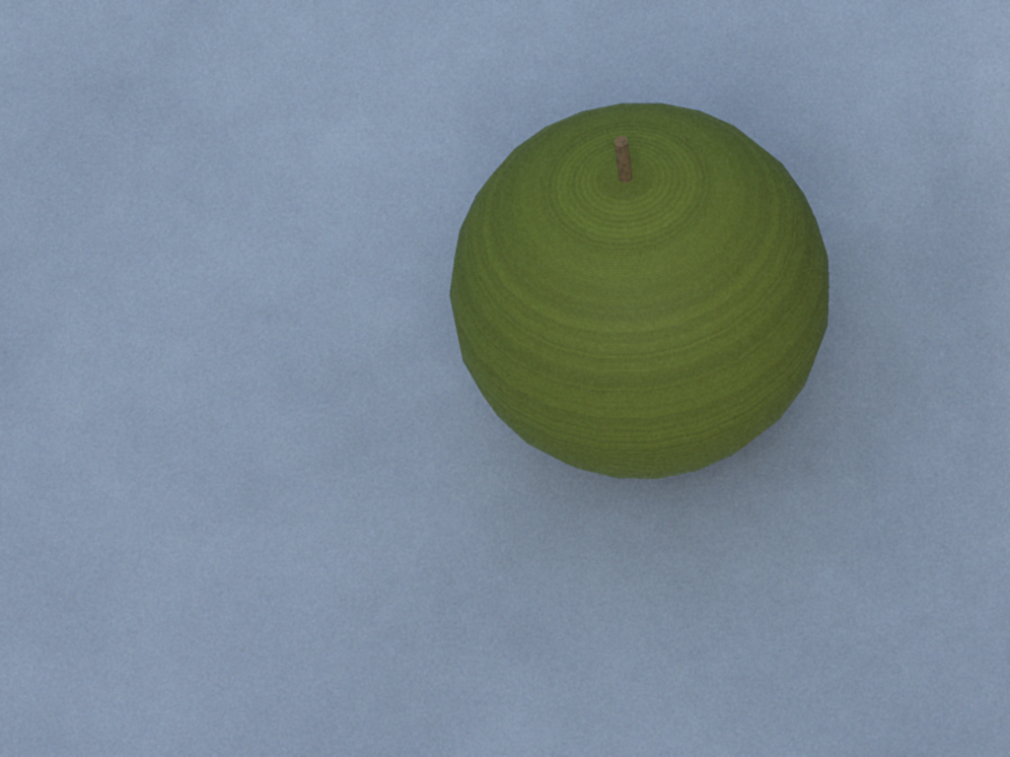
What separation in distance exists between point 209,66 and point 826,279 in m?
0.172

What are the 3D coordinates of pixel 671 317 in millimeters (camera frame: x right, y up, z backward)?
(30, 11, -519)

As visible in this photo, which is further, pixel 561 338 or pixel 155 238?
pixel 155 238

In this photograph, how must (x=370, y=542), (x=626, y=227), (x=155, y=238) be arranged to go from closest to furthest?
(x=626, y=227) → (x=370, y=542) → (x=155, y=238)

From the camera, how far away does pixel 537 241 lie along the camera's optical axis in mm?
526

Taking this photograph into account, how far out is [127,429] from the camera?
0.590m

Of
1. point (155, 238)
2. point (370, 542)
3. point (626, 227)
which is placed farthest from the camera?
point (155, 238)

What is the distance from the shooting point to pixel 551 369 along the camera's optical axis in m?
0.526

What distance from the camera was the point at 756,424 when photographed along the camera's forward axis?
0.539 metres

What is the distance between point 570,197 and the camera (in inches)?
20.75

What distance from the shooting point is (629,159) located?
1.713ft

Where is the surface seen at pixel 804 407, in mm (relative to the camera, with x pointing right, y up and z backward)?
(60, -6, -574)

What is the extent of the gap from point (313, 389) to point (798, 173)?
4.44 inches

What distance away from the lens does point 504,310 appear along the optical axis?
529 mm

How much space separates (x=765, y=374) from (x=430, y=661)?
85 mm

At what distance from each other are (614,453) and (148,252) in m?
0.133

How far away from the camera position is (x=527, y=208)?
53.0cm

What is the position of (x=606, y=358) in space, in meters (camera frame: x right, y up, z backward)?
(0.018, 0.004, -0.521)

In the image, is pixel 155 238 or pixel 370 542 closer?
pixel 370 542

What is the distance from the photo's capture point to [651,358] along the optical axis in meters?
0.520

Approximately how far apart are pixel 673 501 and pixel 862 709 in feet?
0.194
